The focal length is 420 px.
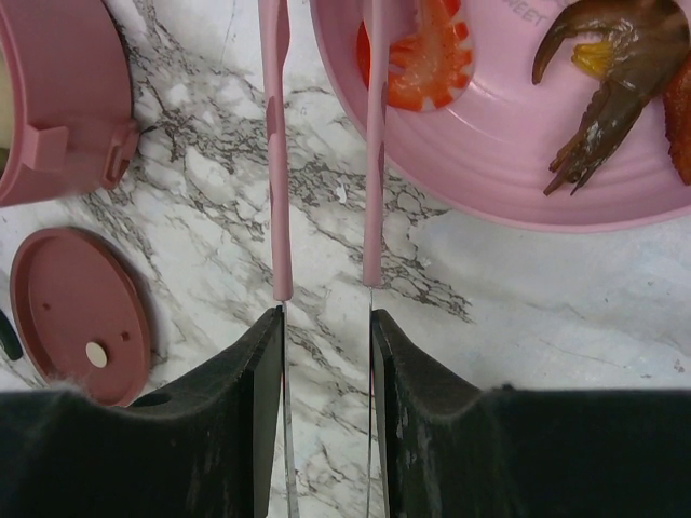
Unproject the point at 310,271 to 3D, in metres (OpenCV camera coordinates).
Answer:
(-0.022, 0.005, 0.240)

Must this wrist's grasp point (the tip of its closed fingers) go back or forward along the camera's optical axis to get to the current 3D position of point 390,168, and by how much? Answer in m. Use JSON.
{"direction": "forward", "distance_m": 0.058}

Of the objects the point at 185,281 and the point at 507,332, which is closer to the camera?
the point at 507,332

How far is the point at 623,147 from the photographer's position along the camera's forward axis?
16.3cm

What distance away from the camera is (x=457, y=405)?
0.213 feet

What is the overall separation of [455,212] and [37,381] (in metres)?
0.401

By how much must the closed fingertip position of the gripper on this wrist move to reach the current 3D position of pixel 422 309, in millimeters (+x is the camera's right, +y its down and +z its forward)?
(44, 5, 72)

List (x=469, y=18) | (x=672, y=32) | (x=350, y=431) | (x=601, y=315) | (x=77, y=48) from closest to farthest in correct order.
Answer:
1. (x=672, y=32)
2. (x=469, y=18)
3. (x=601, y=315)
4. (x=77, y=48)
5. (x=350, y=431)

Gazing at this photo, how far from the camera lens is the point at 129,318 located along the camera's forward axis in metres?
0.297

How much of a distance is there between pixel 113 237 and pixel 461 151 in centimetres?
23.8

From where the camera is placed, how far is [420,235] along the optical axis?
0.211 metres

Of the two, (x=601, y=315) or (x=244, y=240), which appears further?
(x=244, y=240)

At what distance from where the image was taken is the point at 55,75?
0.203 meters

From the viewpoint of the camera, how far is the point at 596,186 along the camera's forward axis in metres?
0.167

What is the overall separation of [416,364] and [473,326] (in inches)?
5.22

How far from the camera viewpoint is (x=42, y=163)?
0.681 ft

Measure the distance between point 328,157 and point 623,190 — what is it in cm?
13.1

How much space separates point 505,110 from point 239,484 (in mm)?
168

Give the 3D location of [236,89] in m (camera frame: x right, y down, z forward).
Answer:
(-0.060, -0.092, 0.225)

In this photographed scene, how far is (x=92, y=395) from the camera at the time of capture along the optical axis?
13.26 inches

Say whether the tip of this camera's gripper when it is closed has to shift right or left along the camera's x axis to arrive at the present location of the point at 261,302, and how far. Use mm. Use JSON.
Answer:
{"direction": "left", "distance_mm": 47}

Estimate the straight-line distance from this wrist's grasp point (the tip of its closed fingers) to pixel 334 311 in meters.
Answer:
0.093

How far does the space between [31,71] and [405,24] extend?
172mm

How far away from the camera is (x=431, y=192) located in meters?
0.175

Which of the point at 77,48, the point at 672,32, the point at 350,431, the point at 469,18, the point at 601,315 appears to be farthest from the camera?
the point at 350,431

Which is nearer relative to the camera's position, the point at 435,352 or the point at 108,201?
the point at 435,352

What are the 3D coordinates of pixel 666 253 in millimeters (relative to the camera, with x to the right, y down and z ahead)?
(132, -4, 174)
